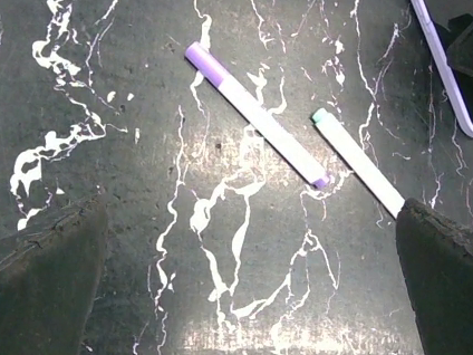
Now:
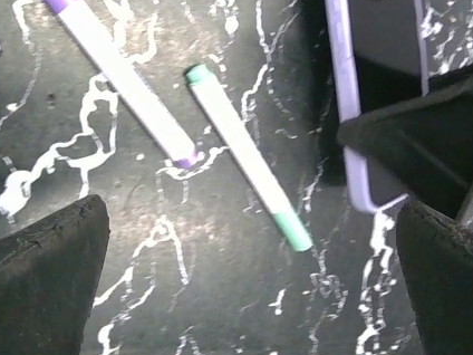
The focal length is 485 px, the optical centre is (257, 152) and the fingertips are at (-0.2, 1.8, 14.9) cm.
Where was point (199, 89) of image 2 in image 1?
[322, 127]
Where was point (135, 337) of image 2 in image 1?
[300, 336]
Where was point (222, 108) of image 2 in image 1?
[343, 140]
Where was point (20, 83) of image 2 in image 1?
[198, 138]
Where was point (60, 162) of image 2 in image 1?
[229, 191]
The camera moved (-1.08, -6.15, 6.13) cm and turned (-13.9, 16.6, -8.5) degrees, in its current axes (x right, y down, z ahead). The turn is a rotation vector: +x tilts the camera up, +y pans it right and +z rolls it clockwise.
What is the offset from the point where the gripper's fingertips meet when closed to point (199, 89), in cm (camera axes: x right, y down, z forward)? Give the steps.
In image 1: (322, 127)
Lens distortion: small
Corrected for the turn = (322, 127) rotated by (13.9, -16.6, 8.5) degrees = (192, 4)
Parallax in y = 4 - 89 = -85 px
Pixels from centre = 4 - 152 = -148 px
Depth = (focal length · move down - pixels from centre · move ahead) / parallax = (485 · (-6.15) - (-148) · 6.13) / (-85) = (-2982.75 - (-907.24)) / (-85) = -2075.51 / (-85) = 24.4 cm
Right of the camera = (x - centre x) · depth / focal length = (199 - 257) · 24.4 / 485 = -2.9 cm
Down from the camera = (y - centre y) · depth / focal length = (89 - 152) · 24.4 / 485 = -3.2 cm
Offset = (right, down, depth) - fingertips = (-2.9, -3.2, 24.4) - (-0.2, 1.8, 14.9) = (-2.7, -5.0, 9.5) cm
Between the fingers? no
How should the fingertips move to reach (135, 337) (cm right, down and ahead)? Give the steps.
In image 1: (300, 336)
Lens distortion: small
Corrected for the turn = (300, 336) rotated by (13.9, -16.6, 8.5) degrees = (141, 207)
Parallax in y = 207 - 337 = -130 px
Pixels from centre = 207 - 152 = 55 px
Depth = (focal length · move down - pixels from centre · move ahead) / parallax = (485 · (-6.15) - 55 · 6.13) / (-130) = (-2982.75 - 337.15) / (-130) = -3319.9 / (-130) = 25.5 cm
Right of the camera = (x - centre x) · depth / focal length = (135 - 257) · 25.5 / 485 = -6.4 cm
Down from the camera = (y - centre y) · depth / focal length = (337 - 152) · 25.5 / 485 = 9.7 cm
Offset = (right, down, depth) - fingertips = (-6.4, 9.7, 25.5) - (-0.2, 1.8, 14.9) = (-6.2, 7.9, 10.6) cm
Between the fingers? no
